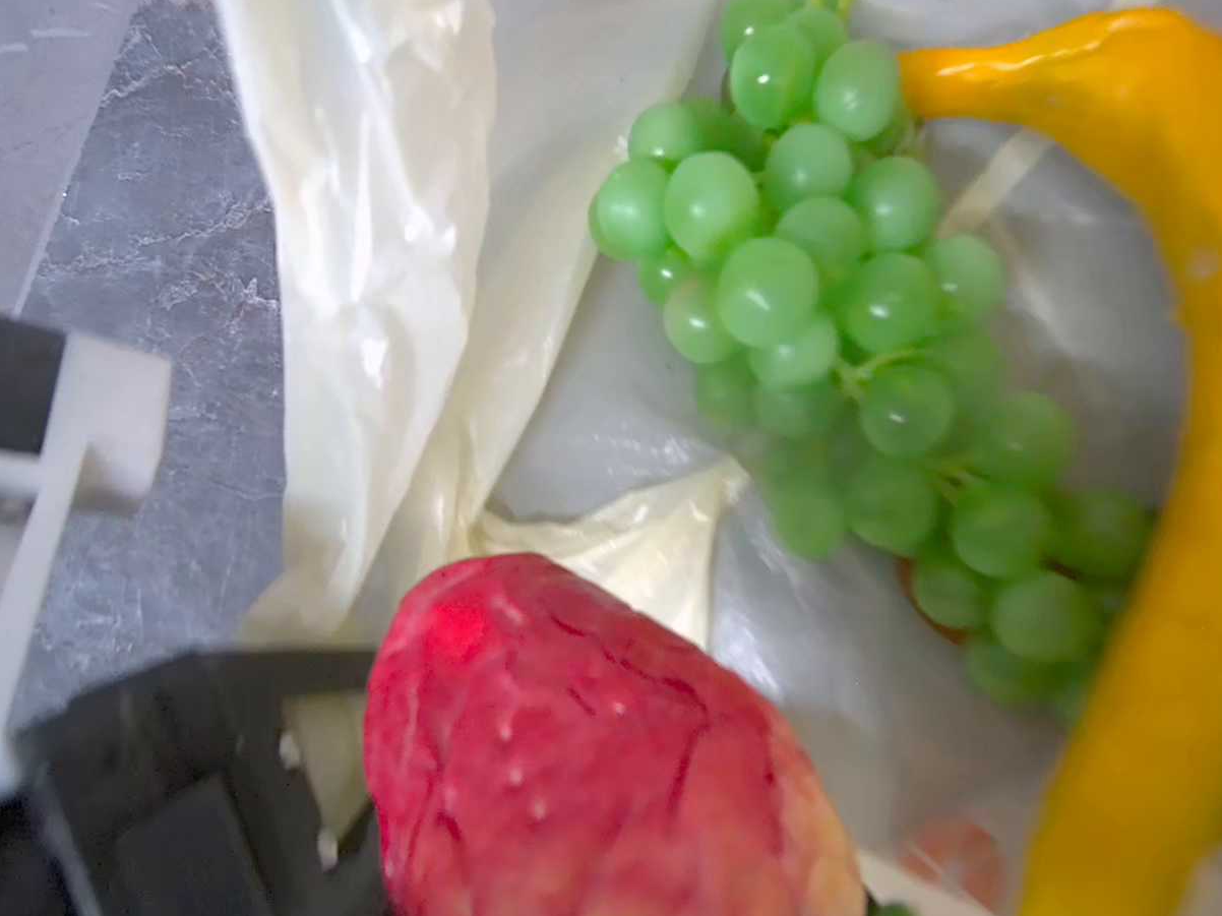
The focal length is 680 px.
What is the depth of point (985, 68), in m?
0.152
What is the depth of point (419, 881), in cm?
6.9
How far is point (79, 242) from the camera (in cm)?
29.7
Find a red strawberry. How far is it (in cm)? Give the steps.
Pixel: (620, 857)
Opposite edges: (385, 872), (821, 790)
Size in the image = √((821 - 385)² + (872 - 790)²) = 444 px
Physical size ≈ 4.6 cm
Depth = focal length · physical size / size in the image = 680 · 4.6 / 444 = 7.0 cm
